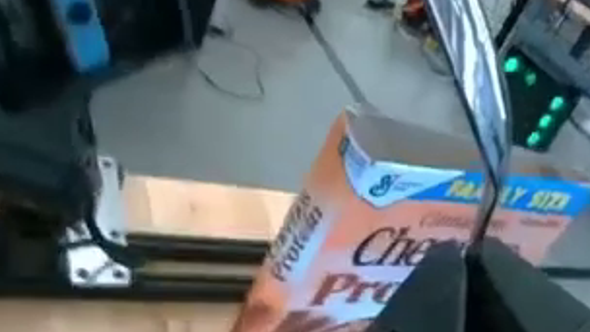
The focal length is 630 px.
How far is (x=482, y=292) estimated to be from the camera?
0.282ft

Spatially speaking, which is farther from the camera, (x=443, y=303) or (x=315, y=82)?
(x=315, y=82)

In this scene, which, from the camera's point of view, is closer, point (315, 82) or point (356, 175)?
point (356, 175)

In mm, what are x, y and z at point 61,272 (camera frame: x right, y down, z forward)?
(-206, 96, 597)

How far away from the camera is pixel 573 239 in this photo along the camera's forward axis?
302.4 centimetres

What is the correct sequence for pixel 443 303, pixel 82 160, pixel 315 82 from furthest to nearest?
pixel 315 82 > pixel 82 160 > pixel 443 303

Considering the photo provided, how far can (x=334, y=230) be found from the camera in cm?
38.9

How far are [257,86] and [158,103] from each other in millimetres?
625

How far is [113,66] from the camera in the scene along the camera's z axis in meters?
0.18

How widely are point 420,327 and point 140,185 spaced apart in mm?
719

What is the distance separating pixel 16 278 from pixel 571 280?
261.9cm

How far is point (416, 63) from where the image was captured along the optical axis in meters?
4.41

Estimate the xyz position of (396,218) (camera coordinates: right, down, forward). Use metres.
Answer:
(0.066, 0.034, 0.398)

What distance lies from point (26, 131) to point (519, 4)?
4.39 meters

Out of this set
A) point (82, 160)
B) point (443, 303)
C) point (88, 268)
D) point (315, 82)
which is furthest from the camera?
point (315, 82)

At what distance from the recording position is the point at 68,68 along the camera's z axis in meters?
0.18

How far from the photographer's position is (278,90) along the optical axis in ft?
10.71

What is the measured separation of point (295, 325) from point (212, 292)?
0.698 ft

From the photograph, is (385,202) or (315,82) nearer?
(385,202)

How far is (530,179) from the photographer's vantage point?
1.350 ft

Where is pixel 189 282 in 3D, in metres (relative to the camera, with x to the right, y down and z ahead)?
(-0.102, 0.116, 0.649)

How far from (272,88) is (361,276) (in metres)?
2.87

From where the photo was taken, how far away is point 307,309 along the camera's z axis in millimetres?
447
